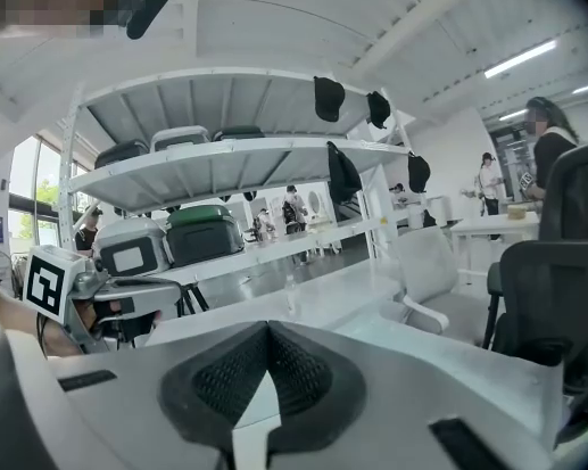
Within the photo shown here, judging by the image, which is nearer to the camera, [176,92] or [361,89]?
[176,92]

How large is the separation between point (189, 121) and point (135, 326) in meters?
1.148

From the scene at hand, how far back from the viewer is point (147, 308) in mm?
147

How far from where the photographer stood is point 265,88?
776mm

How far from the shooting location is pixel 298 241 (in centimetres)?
66.4

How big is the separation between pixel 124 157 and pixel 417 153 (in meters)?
5.611

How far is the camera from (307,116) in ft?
3.886

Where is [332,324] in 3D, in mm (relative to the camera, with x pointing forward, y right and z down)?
(690, 173, 384)

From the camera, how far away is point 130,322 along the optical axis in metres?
0.150

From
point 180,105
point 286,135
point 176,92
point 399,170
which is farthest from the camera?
point 399,170

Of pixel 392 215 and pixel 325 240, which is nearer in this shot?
pixel 325 240

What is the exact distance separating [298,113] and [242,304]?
1411 mm

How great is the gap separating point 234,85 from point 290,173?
0.629 metres

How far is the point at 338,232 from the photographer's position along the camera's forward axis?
2.469 ft

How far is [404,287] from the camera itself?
952 millimetres

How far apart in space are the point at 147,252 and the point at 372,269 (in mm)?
1497

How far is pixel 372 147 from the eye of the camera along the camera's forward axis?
914 millimetres

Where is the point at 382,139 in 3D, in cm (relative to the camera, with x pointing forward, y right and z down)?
(337.2, 199.4, -208.1)

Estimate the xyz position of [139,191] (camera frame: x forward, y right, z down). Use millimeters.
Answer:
(629, -747, -219)

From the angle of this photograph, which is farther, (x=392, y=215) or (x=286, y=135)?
(x=286, y=135)

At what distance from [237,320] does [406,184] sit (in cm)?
519.6

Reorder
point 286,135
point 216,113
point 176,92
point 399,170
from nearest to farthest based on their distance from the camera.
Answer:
point 176,92 → point 216,113 → point 286,135 → point 399,170

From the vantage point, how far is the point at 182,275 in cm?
47.8
